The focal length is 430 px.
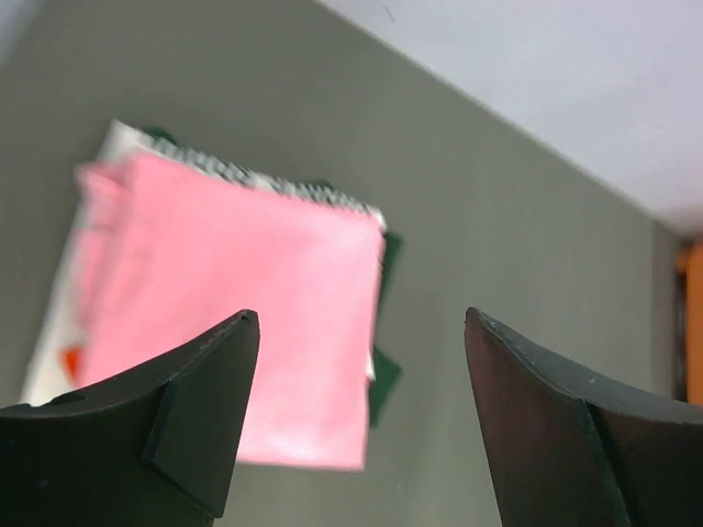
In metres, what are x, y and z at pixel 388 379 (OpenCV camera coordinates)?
(0.031, 0.116, 0.432)

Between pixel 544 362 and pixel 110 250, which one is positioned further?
pixel 110 250

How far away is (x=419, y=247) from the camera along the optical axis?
478 millimetres

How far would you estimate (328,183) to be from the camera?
17.28 inches

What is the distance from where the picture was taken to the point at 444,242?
0.50 meters

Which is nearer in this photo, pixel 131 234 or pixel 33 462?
pixel 33 462

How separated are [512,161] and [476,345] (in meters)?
0.50

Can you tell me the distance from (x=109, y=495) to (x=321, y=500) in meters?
0.36

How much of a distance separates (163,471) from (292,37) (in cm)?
46.4

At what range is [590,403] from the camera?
69mm

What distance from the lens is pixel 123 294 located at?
284mm

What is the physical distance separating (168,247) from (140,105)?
0.505 feet

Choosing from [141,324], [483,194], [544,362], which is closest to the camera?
[544,362]

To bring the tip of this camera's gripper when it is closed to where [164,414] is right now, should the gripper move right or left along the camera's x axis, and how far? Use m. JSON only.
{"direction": "left", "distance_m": 0.037}

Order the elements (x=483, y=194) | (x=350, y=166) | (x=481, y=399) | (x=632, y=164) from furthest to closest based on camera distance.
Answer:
(x=632, y=164) > (x=483, y=194) > (x=350, y=166) > (x=481, y=399)

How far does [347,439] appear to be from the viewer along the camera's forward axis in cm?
32.9

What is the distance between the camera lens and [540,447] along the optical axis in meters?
0.09

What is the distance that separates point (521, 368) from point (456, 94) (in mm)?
517

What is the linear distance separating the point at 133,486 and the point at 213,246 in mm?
262

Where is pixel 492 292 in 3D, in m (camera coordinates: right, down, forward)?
(0.163, 0.034, 0.516)

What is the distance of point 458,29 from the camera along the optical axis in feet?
1.55

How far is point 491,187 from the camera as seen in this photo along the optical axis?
0.54 metres

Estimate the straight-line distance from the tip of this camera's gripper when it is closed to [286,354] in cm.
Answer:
18.9

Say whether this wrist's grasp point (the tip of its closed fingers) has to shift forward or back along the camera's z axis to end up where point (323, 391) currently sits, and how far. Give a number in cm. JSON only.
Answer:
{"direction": "forward", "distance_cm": 18.1}

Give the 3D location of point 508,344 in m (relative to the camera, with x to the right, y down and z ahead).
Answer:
(0.038, 0.020, 0.107)

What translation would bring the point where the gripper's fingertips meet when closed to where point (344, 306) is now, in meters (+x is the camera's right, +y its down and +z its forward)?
(-0.012, 0.016, 0.207)

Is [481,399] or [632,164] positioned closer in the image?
[481,399]
